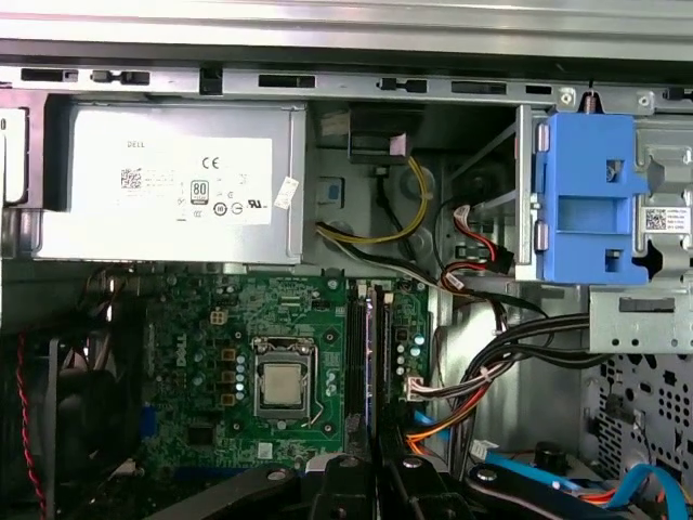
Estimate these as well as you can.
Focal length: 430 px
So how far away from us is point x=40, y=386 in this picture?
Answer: Around 8.2 in.
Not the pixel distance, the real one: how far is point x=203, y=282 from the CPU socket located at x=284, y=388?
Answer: Around 4.3 in.
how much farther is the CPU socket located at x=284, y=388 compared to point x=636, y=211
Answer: Around 5.3 in.
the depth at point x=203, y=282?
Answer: Around 13.8 in.
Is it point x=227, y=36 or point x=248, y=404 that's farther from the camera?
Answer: Point x=248, y=404.
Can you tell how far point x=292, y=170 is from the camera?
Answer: Around 8.3 in.
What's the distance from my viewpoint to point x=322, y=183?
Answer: Around 14.3 in.
